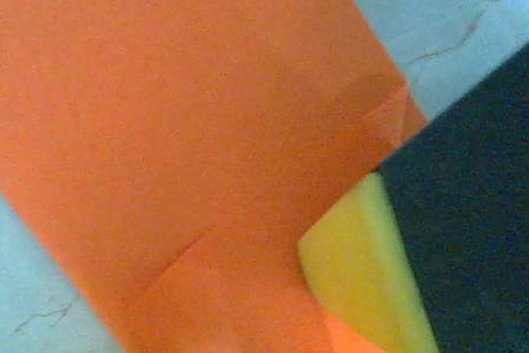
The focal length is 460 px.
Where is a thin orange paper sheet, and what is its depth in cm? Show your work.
Pixel: (169, 92)
Edge pixels: (79, 288), (382, 48)
Size in pixels = √((382 − 79)² + (288 − 48)²) = 387 px
Physical size ≈ 9.4 cm
Depth = focal length × physical size / size in pixels = 460 × 9.4 / 387 = 11.2 cm
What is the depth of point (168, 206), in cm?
10.2
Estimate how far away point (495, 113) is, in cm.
6.1
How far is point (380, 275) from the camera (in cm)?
7.6
